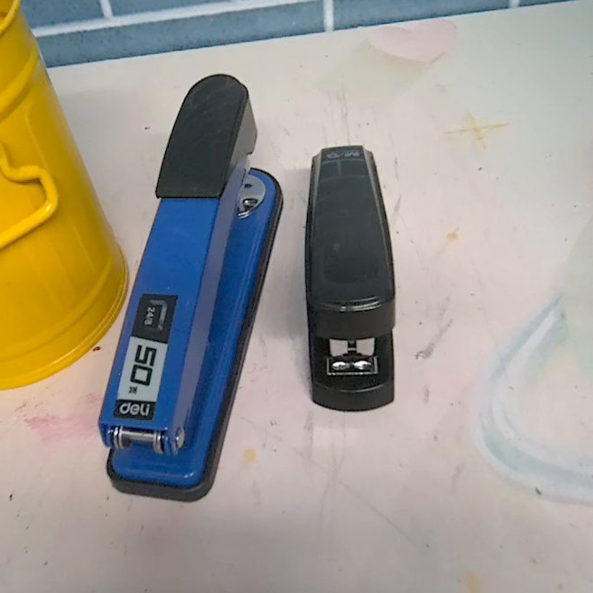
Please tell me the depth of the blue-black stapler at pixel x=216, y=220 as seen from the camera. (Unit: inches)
Depth: 8.2 in.
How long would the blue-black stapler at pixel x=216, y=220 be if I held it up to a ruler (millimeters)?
My estimate is 151 mm.
